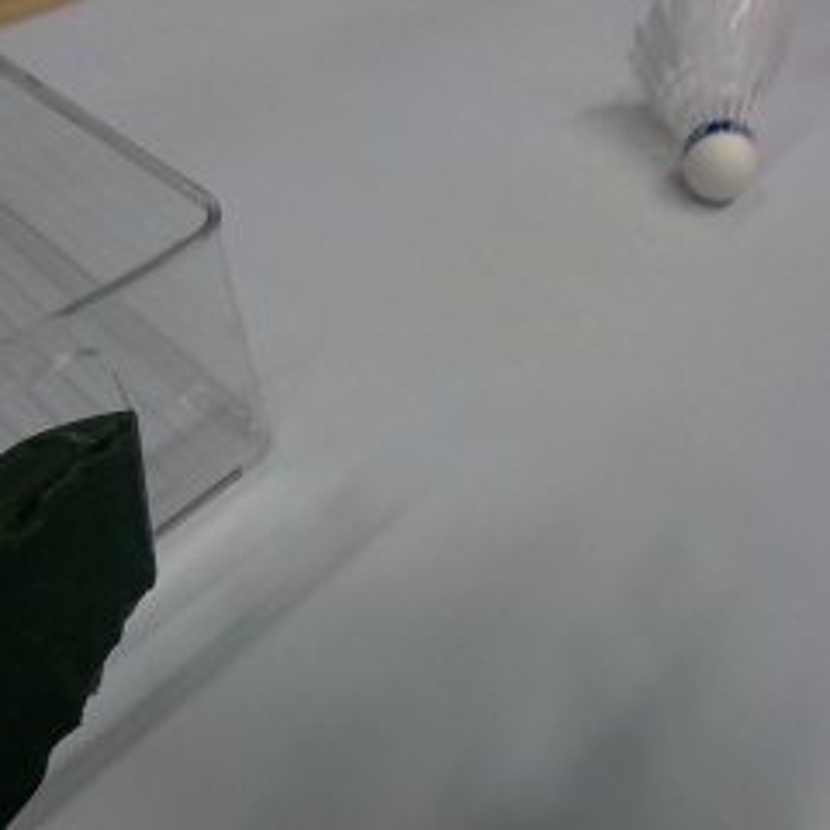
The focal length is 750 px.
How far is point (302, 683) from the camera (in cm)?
17.1
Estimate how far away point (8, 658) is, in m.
0.066
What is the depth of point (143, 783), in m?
0.157
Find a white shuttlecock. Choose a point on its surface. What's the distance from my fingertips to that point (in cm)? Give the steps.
Where the fingertips would meet: pixel (513, 465), depth: about 11.4 cm
White shuttlecock: pixel (707, 53), depth: about 28.6 cm
Forward = object depth - fingertip depth = 28.6 - 11.4 = 17.2 cm
Right of the fingertips: about 8.9 cm
Down from the fingertips: about -14.6 cm
Distance = sqrt(forward^2 + right^2 + down^2) = sqrt(17.2^2 + 8.9^2 + (-14.6)^2) = 24.3 cm
